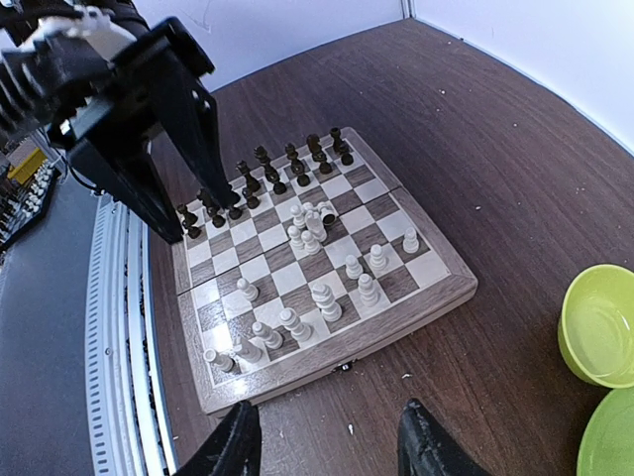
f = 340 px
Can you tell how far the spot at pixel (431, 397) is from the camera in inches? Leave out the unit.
10.3
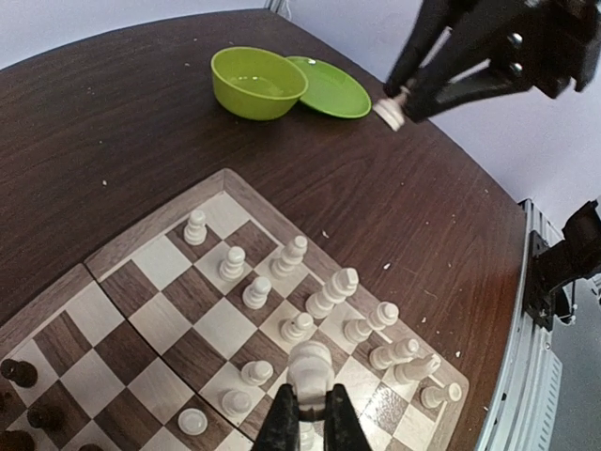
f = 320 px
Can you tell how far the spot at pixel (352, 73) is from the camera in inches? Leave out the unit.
20.6
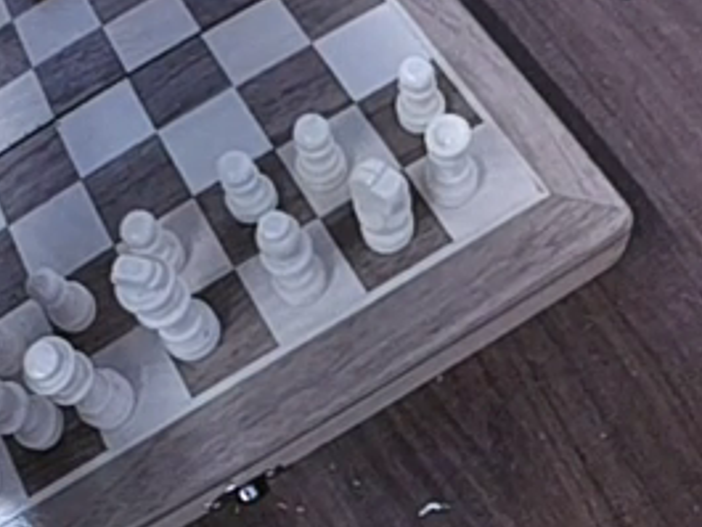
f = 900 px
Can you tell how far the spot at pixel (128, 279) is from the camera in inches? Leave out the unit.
9.8
